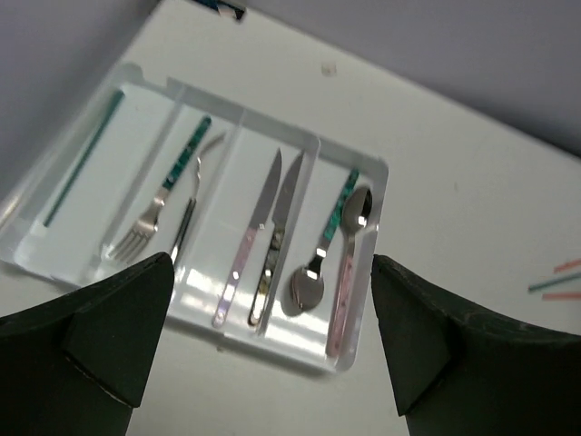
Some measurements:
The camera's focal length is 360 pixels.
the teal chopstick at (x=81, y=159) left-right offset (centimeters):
left: 23
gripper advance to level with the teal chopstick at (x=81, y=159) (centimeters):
22
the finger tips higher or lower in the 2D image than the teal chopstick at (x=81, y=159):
lower
